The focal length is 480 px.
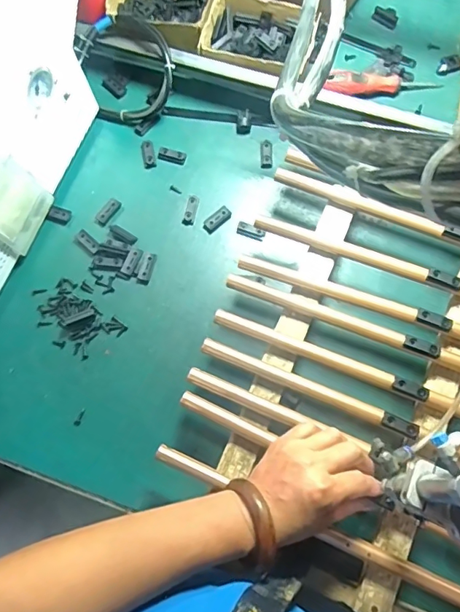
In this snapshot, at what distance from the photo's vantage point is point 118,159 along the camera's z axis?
2.096 feet

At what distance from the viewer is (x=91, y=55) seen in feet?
2.043

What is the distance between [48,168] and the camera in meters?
0.576

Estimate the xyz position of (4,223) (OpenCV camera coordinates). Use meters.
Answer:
(-0.248, -0.091, 0.530)

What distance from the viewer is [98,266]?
599 mm

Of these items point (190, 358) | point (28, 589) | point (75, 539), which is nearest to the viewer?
point (28, 589)

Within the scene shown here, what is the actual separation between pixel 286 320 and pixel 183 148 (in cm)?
27.7

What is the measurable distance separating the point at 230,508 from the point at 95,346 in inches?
10.21

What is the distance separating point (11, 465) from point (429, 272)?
1.678ft

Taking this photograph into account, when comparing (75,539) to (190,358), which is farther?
(190,358)

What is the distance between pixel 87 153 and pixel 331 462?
493mm

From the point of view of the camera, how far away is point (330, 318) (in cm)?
52.3

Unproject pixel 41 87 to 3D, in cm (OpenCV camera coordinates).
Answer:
(-20.3, -23.4, 51.8)

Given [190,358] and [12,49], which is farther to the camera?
[190,358]

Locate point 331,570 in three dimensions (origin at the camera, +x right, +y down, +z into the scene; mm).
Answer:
(99, 260, 477)

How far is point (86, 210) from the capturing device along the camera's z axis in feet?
2.031

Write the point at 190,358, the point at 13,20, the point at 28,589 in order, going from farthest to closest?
the point at 190,358 > the point at 13,20 > the point at 28,589

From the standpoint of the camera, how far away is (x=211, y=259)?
1.966ft

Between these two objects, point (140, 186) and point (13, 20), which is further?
point (140, 186)

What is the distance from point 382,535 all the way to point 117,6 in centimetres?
72.2

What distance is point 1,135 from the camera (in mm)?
483

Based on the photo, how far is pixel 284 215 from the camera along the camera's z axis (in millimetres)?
611

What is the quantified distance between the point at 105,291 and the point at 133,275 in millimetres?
40
